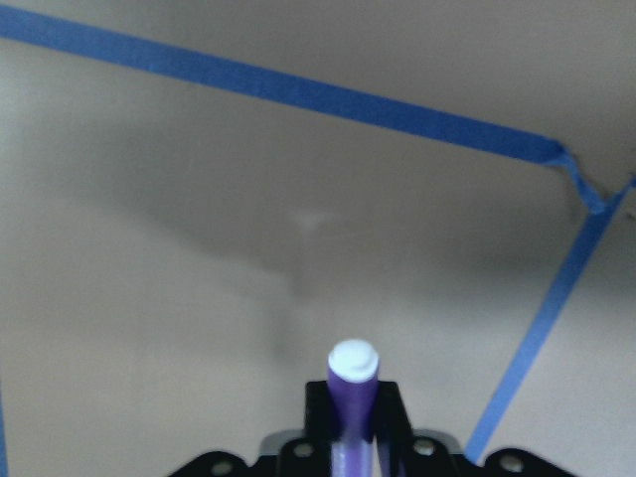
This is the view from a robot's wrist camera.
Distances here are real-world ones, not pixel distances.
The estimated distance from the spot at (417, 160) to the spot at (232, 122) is 69 mm.
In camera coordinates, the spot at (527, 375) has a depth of 214 mm.
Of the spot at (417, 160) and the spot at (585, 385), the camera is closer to the spot at (417, 160).
